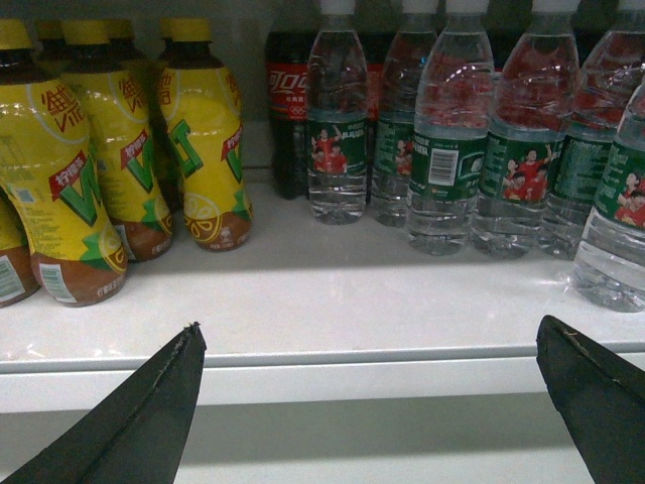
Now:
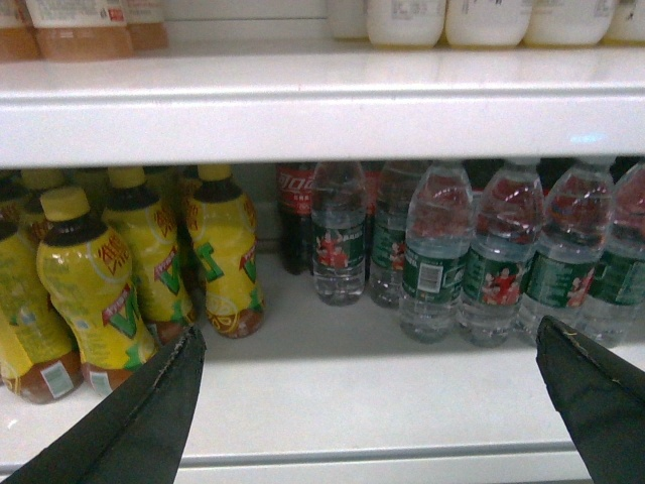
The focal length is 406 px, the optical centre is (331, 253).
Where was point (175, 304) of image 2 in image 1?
[148, 203]
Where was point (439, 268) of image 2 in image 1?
[454, 153]
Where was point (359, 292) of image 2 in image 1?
[360, 213]
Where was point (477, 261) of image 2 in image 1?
[497, 147]
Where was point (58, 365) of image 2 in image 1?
[4, 260]
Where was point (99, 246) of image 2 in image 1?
[43, 91]
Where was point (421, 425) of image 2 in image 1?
[435, 328]
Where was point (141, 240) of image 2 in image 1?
[103, 112]
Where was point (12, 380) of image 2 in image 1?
out of view
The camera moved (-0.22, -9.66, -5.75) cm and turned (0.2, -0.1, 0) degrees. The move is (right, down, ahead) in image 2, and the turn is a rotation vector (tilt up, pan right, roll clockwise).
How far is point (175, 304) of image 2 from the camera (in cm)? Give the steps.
Match in image 1: (148, 203)
Lens distortion: small
With the camera's turn undone = (148, 203) rotated by (-0.2, 0.1, 0) degrees = (149, 204)
Parallax in y = 204 - 304 = -100 px
Pixels from centre = 204 - 253 = -49 px
Depth = (focal length · move down - pixels from centre · move ahead) / parallax = (406 · (-9.66) - (-49) · (-5.75)) / (-100) = (-3921.96 - 281.75) / (-100) = -4203.71 / (-100) = 42.0 cm
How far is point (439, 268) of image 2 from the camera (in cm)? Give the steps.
Match in image 1: (454, 153)
Lens distortion: small
With the camera's turn undone = (454, 153) rotated by (-0.2, 0.1, 0) degrees = (455, 154)
Parallax in y = 154 - 268 = -114 px
Pixels from centre = 154 - 253 = -99 px
Depth = (focal length · move down - pixels from centre · move ahead) / parallax = (406 · (-9.66) - (-99) · (-5.75)) / (-114) = (-3921.96 - 569.25) / (-114) = -4491.21 / (-114) = 39.4 cm
